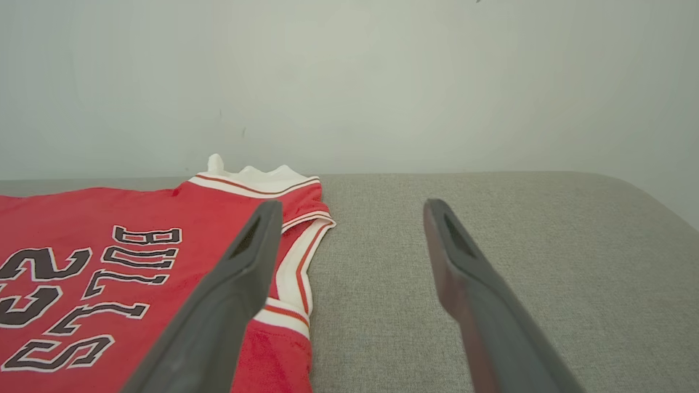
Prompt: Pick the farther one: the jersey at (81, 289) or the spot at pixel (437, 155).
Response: The spot at pixel (437, 155)

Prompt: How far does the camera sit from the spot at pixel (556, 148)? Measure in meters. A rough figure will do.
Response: 0.59 m

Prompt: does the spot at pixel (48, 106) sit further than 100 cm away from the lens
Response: No

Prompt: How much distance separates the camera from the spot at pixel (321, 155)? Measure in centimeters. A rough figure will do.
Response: 62 cm

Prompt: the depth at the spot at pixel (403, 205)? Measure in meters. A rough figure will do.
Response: 0.38 m

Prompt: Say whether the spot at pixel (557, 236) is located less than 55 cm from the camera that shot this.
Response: Yes

